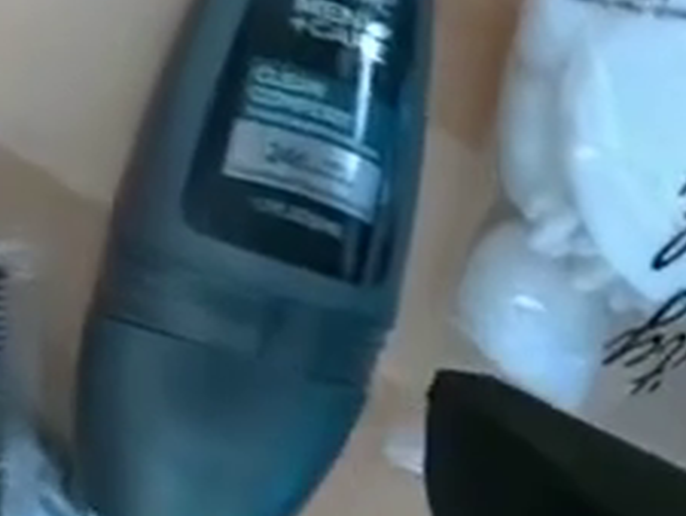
* **farther from viewpoint the spot at pixel (132,117) vs the spot at pixel (157,410):** the spot at pixel (132,117)
* **farther from viewpoint the spot at pixel (599,282) vs the spot at pixel (367,169):** the spot at pixel (599,282)
* **the spot at pixel (22,233) camera range:** 16.9 cm
* **the spot at pixel (59,389) observed depth:** 17.4 cm
* **sensor-to-spot at pixel (434,261) distance:** 19.2 cm
